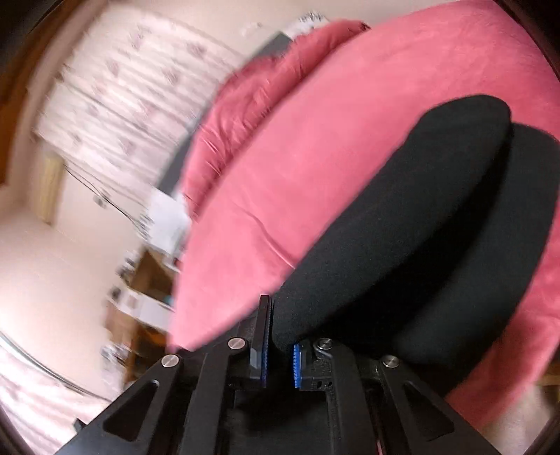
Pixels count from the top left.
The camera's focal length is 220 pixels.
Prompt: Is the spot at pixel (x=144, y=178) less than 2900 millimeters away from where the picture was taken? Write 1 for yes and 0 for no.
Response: 1

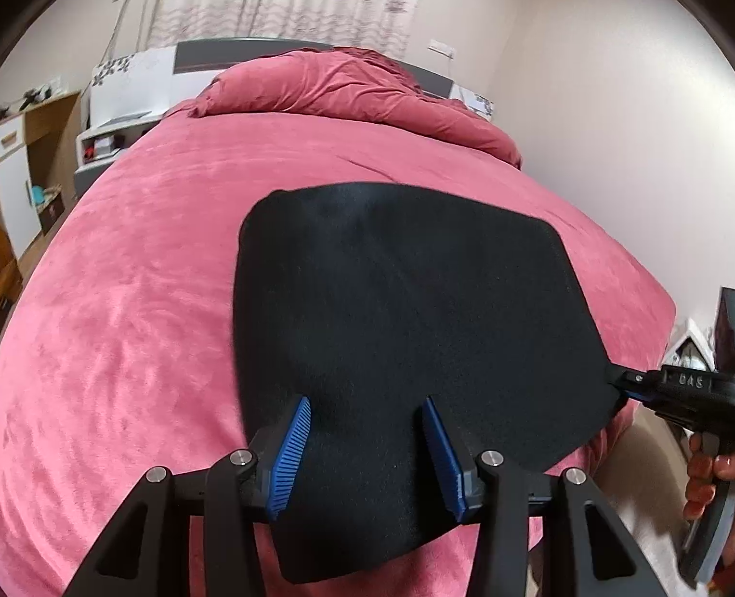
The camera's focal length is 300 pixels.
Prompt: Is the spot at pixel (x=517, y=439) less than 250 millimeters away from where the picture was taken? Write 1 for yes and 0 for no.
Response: 1

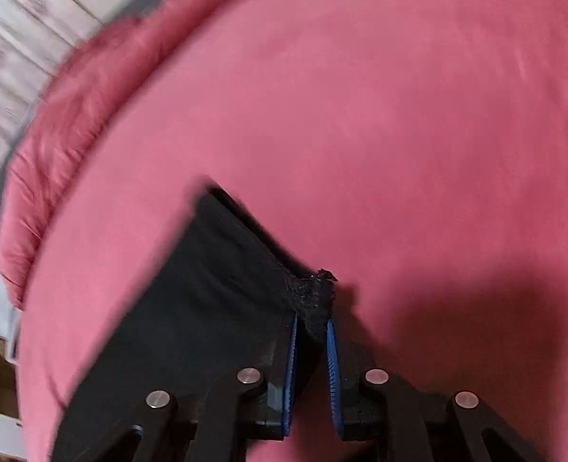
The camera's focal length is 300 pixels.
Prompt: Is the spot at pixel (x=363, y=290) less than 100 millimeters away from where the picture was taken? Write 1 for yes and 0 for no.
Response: 0

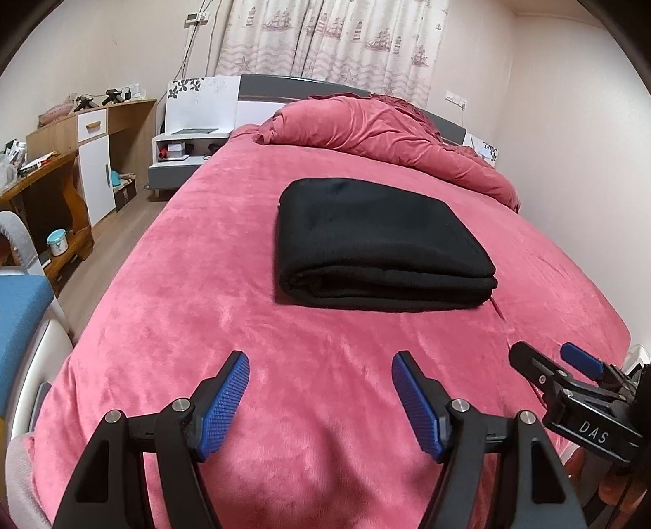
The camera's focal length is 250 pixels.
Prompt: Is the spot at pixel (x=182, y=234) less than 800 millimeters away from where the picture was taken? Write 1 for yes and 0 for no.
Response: 1

